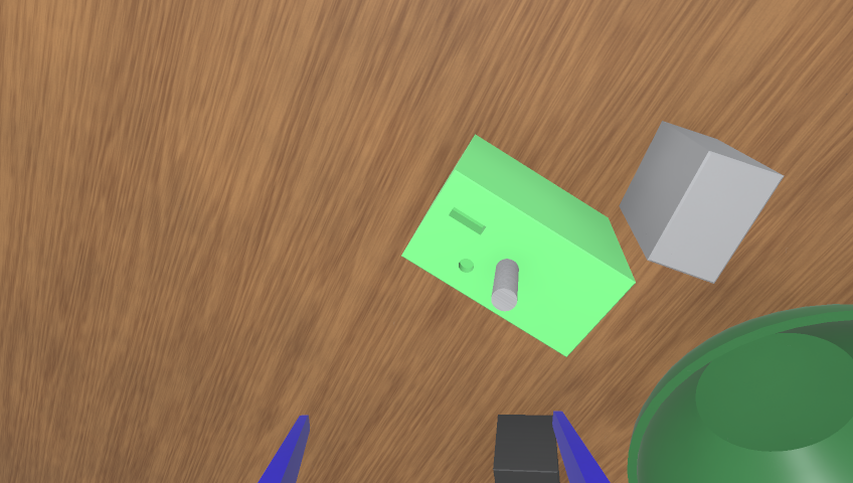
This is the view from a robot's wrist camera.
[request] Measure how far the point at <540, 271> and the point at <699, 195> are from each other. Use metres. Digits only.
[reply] 0.062
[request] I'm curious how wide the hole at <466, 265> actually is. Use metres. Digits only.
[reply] 0.006
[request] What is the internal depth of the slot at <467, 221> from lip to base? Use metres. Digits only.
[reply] 0.008
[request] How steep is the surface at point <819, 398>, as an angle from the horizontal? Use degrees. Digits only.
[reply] 0
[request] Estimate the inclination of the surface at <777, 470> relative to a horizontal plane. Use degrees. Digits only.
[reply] 43
